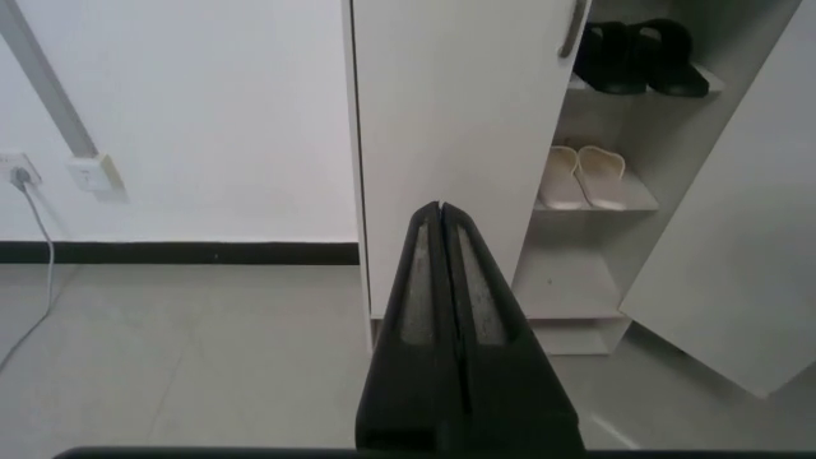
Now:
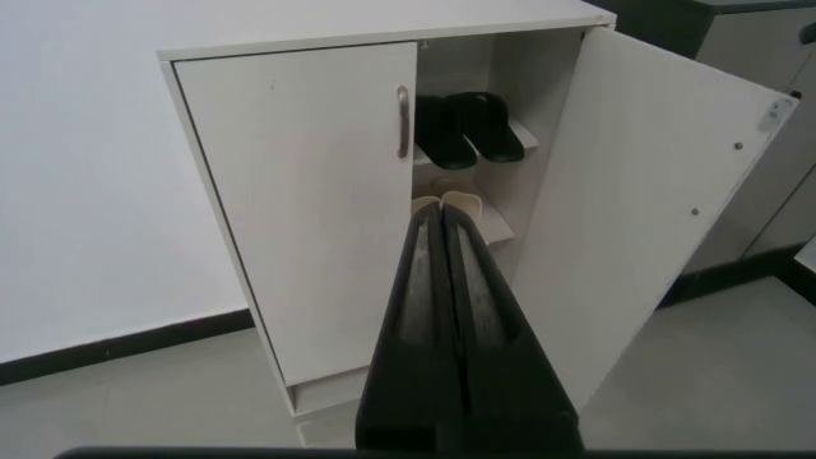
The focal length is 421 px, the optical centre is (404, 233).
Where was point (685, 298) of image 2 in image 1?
out of view
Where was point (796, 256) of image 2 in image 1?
out of view
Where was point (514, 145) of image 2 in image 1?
[696, 80]
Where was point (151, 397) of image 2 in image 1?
[245, 304]
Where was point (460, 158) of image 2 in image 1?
[626, 81]
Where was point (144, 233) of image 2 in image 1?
[272, 140]
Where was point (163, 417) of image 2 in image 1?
[253, 325]
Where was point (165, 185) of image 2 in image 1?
[301, 91]
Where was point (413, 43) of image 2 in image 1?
out of view
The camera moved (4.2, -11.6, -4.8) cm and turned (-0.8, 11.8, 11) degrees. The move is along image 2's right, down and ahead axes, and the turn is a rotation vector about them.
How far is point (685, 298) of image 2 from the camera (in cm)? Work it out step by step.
Same point in image 1: out of view, so can't triangulate
Depth ≈ 106.5 cm
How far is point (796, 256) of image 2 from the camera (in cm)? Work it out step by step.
Same point in image 1: out of view, so can't triangulate
Depth ≈ 112.8 cm
